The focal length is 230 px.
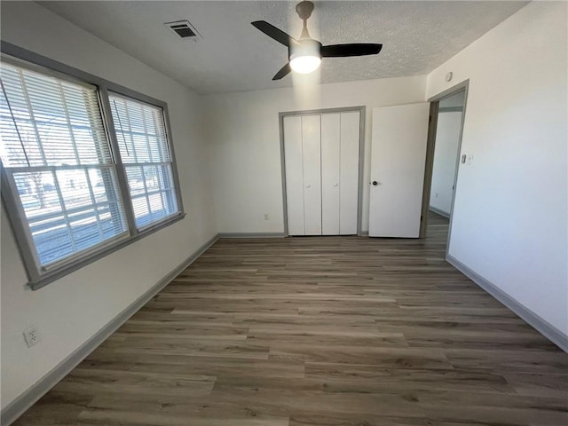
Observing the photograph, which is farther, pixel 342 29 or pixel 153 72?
pixel 153 72

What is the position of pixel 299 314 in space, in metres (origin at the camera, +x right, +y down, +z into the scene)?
(0.14, 0.94, 2.08)

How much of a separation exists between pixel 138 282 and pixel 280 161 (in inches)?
105

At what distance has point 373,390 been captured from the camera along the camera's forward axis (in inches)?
54.1

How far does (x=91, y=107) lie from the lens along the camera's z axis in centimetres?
193

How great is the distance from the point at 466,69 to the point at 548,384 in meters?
2.85

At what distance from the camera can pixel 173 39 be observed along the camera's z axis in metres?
2.02

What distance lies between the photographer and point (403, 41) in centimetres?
224

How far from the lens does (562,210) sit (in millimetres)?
1585

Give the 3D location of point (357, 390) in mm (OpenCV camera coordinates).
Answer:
(449, 1087, 1384)

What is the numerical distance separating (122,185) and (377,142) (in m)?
3.40

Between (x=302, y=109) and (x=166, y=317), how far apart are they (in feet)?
11.0

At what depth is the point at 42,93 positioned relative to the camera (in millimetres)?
1565

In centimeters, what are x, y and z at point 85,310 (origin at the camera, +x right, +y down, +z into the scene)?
(-155, 76, 176)

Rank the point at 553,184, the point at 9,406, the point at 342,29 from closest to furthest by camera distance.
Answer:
the point at 9,406 → the point at 553,184 → the point at 342,29

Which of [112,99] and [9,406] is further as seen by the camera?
[112,99]

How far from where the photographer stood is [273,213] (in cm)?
412

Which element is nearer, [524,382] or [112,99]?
[524,382]

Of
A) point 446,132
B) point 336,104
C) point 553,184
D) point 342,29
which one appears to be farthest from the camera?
point 446,132

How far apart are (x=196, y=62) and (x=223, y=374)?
3.00 meters

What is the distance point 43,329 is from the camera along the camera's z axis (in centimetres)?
149

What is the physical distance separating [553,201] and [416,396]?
5.51 feet

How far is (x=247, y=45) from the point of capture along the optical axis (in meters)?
2.19
